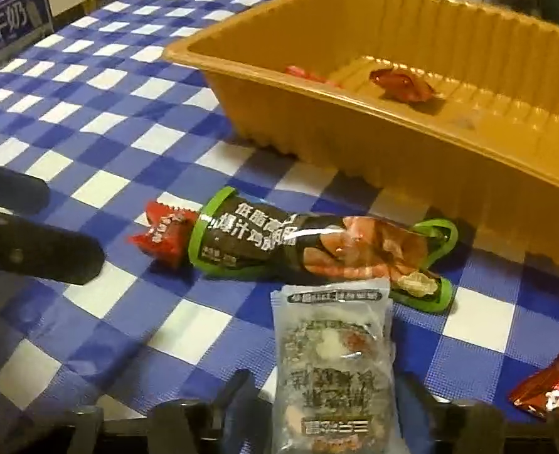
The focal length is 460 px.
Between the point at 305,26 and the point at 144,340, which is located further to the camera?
the point at 305,26

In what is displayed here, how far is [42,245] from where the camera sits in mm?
150

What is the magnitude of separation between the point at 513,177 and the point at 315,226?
3.40 inches

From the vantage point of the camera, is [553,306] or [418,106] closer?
[553,306]

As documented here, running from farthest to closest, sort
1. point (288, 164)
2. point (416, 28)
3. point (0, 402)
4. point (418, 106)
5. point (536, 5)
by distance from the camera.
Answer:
point (536, 5), point (416, 28), point (418, 106), point (288, 164), point (0, 402)

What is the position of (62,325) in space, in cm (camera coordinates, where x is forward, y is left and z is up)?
(19.6, 10.1, -4.3)

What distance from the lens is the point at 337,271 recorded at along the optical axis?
187 millimetres

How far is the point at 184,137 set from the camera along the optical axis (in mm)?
301

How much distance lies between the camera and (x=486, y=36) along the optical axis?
313mm

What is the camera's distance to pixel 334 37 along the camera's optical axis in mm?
363

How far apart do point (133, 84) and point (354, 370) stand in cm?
31.8

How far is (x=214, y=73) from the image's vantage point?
25.0 centimetres

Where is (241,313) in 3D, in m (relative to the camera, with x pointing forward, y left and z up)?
(0.196, 0.016, -0.036)

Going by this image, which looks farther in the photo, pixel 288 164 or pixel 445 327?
pixel 288 164

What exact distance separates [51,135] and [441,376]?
30.6cm

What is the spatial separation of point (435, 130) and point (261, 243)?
8.6 cm

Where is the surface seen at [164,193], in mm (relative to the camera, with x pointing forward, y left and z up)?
(261, 65, 20)

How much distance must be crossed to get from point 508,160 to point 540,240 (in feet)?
0.198

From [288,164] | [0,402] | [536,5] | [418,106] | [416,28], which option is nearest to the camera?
[0,402]

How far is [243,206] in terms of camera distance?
0.213 metres

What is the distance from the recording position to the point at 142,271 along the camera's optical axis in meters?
0.218

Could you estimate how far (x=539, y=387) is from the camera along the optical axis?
5.91 inches

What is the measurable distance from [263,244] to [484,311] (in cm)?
10.0
